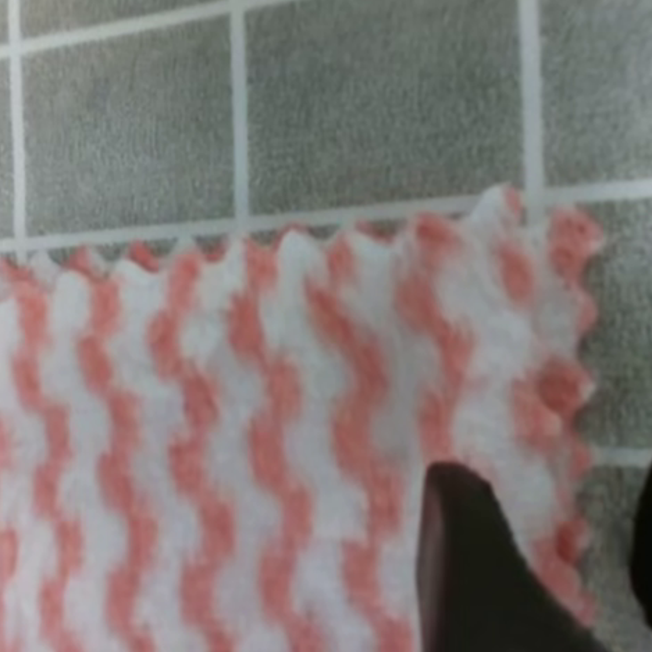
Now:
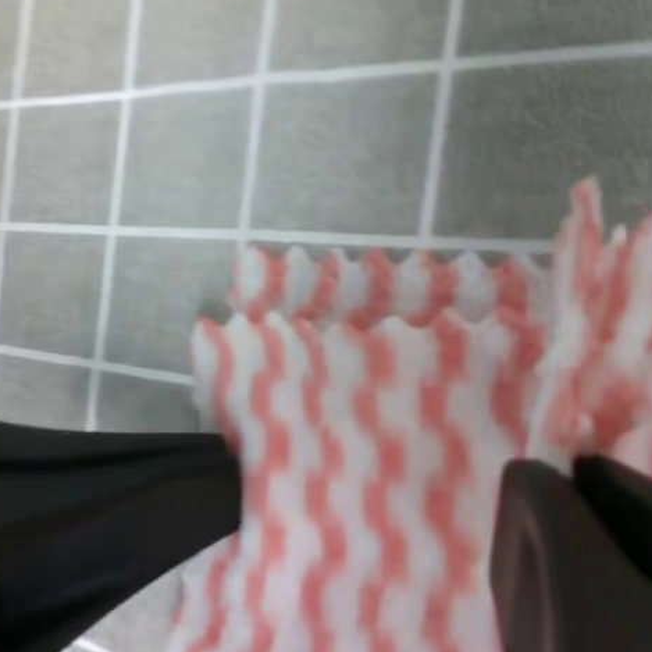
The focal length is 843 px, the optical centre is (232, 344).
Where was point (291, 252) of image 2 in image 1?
out of view
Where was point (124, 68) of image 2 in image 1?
out of view
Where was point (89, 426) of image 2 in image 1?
out of view
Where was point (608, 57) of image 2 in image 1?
out of view
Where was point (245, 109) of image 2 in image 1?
out of view
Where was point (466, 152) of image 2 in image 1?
out of view
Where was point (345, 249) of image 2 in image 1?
out of view
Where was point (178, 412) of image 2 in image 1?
out of view
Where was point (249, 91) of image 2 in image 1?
out of view
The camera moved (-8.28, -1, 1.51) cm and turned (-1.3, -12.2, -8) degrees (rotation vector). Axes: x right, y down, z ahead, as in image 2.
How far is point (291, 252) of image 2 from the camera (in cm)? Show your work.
Same point in image 1: out of view, so can't triangulate
Depth by eye: about 20.5 cm
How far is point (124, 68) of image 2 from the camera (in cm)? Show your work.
Same point in image 1: out of view, so can't triangulate
Depth by eye: about 24.2 cm
